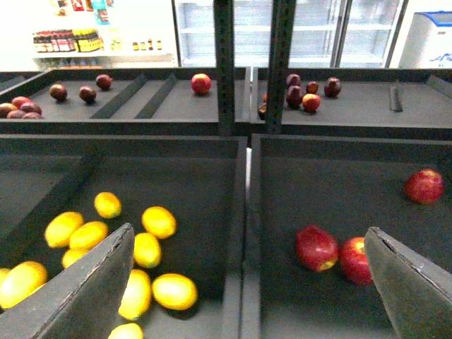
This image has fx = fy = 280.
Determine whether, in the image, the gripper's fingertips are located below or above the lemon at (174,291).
above
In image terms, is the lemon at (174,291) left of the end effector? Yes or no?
yes
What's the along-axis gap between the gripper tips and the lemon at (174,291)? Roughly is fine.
24 cm
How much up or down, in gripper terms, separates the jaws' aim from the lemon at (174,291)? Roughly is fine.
down 35 cm
